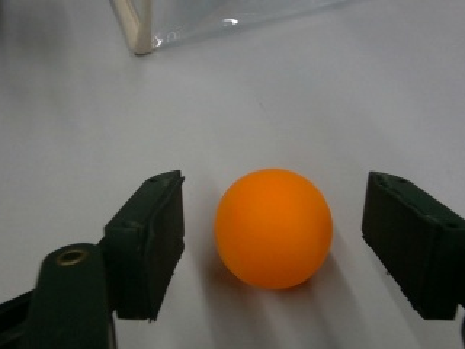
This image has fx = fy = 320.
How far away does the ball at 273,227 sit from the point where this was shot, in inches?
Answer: Around 3.6 inches
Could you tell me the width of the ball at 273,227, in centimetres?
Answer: Around 3.8 centimetres
